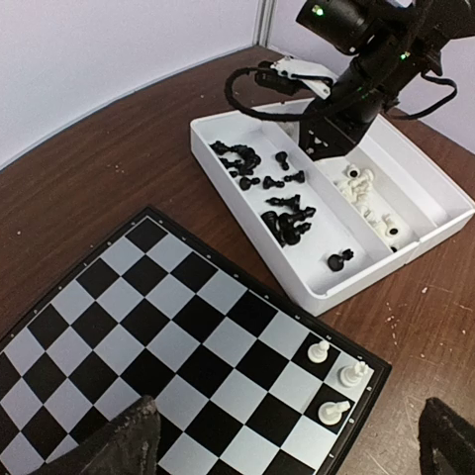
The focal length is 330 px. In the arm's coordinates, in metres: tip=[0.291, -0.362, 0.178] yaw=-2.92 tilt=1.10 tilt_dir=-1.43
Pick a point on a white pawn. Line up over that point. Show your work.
White pawn: at (351, 375)
Going straight down, the gripper lands at: (255, 448)
Error right in the image ≈ 0.072 m
Error up in the image ≈ 0.057 m
Image right, in the arm's axes = (cos(yaw), sin(yaw)) = (cos(-2.92), sin(-2.92)) = (-0.976, -0.220)
Image up, in the arm's axes = (-sin(yaw), cos(yaw)) = (0.220, -0.976)
Move = error right × image right + error up × image up = 0.072 × (-0.976, -0.220) + 0.057 × (0.220, -0.976) = (-0.058, -0.071) m
Goal = tip + move = (0.291, -0.362) + (-0.058, -0.071) = (0.233, -0.433) m
Length of the move = √((-0.058)² + (-0.071)²) = 0.092 m
Lined up before moving (within 0.02 m)? 0.092 ≥ 0.02, so no
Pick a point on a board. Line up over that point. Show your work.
Board: at (155, 317)
Going straight down, the gripper lands at: (255, 448)
Error right in the image ≈ -0.087 m
Error up in the image ≈ 0.095 m
Image right, in the arm's axes = (cos(yaw), sin(yaw)) = (cos(-2.92), sin(-2.92)) = (-0.976, -0.220)
Image up, in the arm's axes = (-sin(yaw), cos(yaw)) = (0.220, -0.976)
Move = error right × image right + error up × image up = -0.087 × (-0.976, -0.220) + 0.095 × (0.220, -0.976) = (0.106, -0.074) m
Goal = tip + move = (0.291, -0.362) + (0.106, -0.074) = (0.397, -0.436) m
Length of the move = √(0.106² + (-0.074)²) = 0.129 m
Lined up before moving (within 0.02 m)? 0.129 ≥ 0.02, so no
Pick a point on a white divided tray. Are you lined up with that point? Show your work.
White divided tray: at (395, 160)
Going straight down, the gripper lands at: (255, 448)
Error right in the image ≈ 0.181 m
Error up in the image ≈ 0.370 m
Image right, in the arm's axes = (cos(yaw), sin(yaw)) = (cos(-2.92), sin(-2.92)) = (-0.976, -0.220)
Image up, in the arm's axes = (-sin(yaw), cos(yaw)) = (0.220, -0.976)
Move = error right × image right + error up × image up = 0.181 × (-0.976, -0.220) + 0.370 × (0.220, -0.976) = (-0.095, -0.401) m
Goal = tip + move = (0.291, -0.362) + (-0.095, -0.401) = (0.196, -0.763) m
Length of the move = √((-0.095)² + (-0.401)²) = 0.412 m
Lined up (within 0.02 m)? 0.412 ≥ 0.02, so no
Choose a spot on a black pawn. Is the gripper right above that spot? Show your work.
Black pawn: at (335, 261)
Going straight down, the gripper lands at: (255, 448)
Error right in the image ≈ 0.070 m
Error up in the image ≈ 0.173 m
Image right, in the arm's axes = (cos(yaw), sin(yaw)) = (cos(-2.92), sin(-2.92)) = (-0.976, -0.220)
Image up, in the arm's axes = (-sin(yaw), cos(yaw)) = (0.220, -0.976)
Move = error right × image right + error up × image up = 0.070 × (-0.976, -0.220) + 0.173 × (0.220, -0.976) = (-0.030, -0.184) m
Goal = tip + move = (0.291, -0.362) + (-0.030, -0.184) = (0.261, -0.546) m
Length of the move = √((-0.030)² + (-0.184)²) = 0.186 m
Lined up (within 0.02 m)? 0.186 ≥ 0.02, so no
